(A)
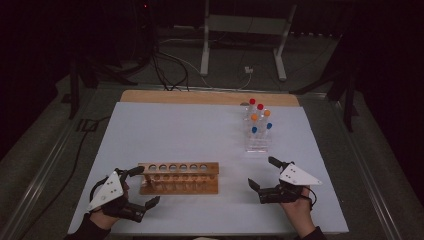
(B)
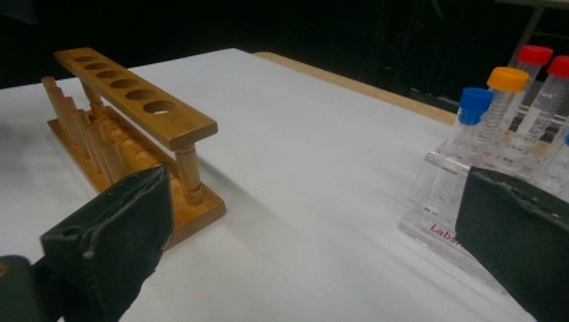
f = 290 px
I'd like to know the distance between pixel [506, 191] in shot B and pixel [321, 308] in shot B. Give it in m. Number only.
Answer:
0.142
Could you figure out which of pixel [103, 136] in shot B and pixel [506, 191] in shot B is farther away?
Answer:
pixel [103, 136] in shot B
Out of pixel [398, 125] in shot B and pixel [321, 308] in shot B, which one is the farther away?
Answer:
pixel [398, 125] in shot B
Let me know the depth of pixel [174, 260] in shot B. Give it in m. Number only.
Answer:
0.204
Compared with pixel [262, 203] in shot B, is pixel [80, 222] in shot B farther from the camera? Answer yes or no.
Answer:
no
